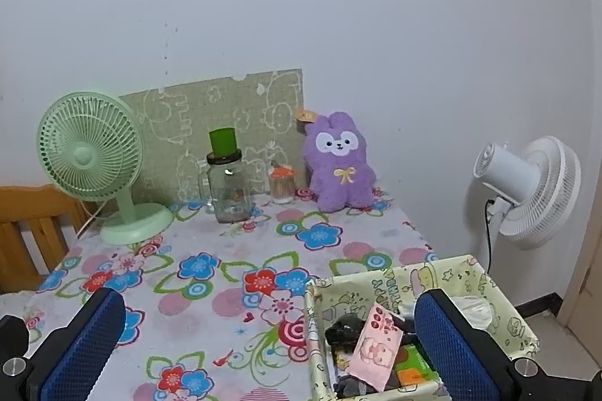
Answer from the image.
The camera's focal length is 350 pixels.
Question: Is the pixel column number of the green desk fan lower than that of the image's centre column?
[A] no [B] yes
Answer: [B] yes

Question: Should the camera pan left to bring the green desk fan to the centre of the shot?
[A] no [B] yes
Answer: [B] yes

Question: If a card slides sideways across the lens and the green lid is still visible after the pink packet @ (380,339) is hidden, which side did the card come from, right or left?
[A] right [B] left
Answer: [A] right

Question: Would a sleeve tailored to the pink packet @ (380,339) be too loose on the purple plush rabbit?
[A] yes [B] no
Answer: [B] no

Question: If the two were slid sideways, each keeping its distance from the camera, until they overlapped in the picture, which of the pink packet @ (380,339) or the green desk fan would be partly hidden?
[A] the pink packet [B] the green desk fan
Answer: [B] the green desk fan

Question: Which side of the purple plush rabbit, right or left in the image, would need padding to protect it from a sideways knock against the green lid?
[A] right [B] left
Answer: [B] left

